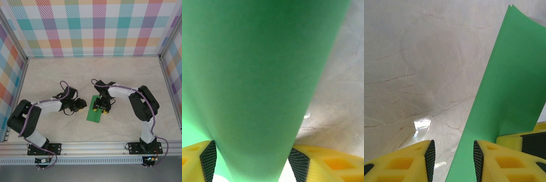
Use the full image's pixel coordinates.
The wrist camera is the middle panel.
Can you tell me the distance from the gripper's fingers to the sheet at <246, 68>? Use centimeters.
6.0

